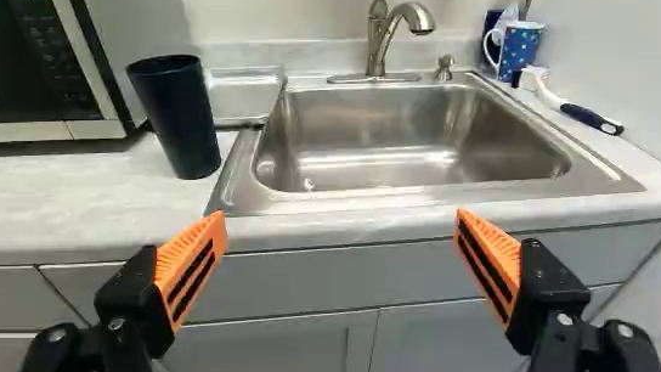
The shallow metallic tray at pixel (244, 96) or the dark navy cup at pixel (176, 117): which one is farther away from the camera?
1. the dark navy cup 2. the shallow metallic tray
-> 2. the shallow metallic tray
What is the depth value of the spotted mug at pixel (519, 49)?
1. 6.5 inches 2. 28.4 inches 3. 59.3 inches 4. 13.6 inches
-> 2. 28.4 inches
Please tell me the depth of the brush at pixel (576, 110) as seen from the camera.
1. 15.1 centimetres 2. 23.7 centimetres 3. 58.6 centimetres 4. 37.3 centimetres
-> 3. 58.6 centimetres
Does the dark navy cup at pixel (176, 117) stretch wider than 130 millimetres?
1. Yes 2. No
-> 2. No
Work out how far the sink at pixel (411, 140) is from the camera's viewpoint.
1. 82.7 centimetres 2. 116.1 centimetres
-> 1. 82.7 centimetres
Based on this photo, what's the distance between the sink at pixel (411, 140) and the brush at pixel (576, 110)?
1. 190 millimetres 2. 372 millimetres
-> 2. 372 millimetres
